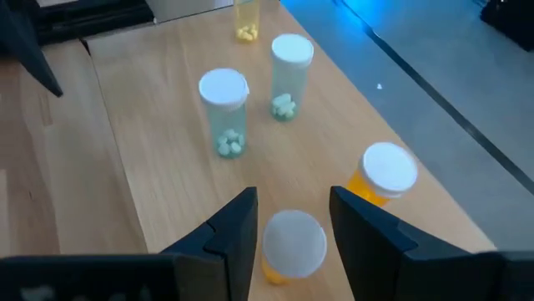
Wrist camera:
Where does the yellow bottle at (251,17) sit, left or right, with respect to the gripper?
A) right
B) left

B

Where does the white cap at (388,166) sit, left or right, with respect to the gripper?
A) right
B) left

A

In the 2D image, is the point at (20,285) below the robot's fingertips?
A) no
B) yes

B

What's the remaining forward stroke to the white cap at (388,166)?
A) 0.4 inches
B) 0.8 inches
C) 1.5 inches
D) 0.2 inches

B

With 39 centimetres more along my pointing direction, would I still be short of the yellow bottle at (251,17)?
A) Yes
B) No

B

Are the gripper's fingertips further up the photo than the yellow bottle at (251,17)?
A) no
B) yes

A

